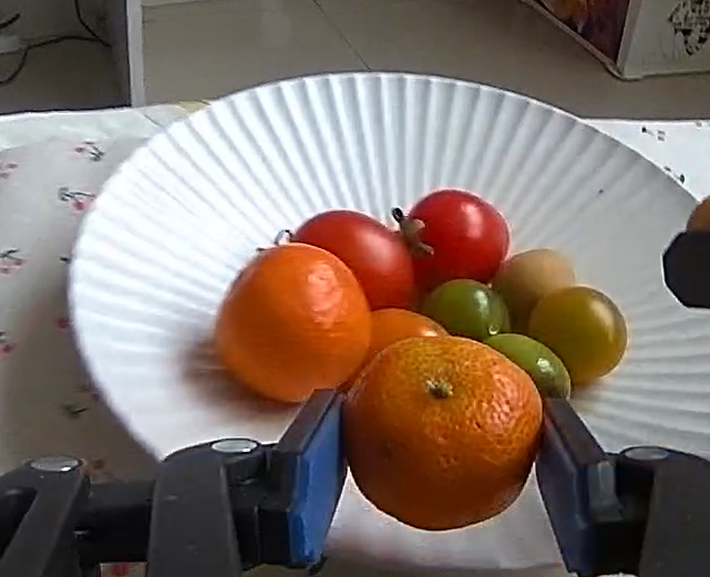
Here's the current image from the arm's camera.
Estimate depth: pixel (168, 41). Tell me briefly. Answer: From where the picture was taken, pixel (168, 41) is about 44.6 in away.
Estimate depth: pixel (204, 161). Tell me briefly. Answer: From where the picture was taken, pixel (204, 161) is about 11.0 in away.
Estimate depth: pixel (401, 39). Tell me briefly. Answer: From where the picture was taken, pixel (401, 39) is about 47.0 in away.
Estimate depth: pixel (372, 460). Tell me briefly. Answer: From where the picture was taken, pixel (372, 460) is about 5.5 in away.
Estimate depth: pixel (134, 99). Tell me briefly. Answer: From where the picture was taken, pixel (134, 99) is about 35.2 in away.
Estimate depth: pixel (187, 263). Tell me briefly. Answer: From where the picture was taken, pixel (187, 263) is about 10.0 in away.
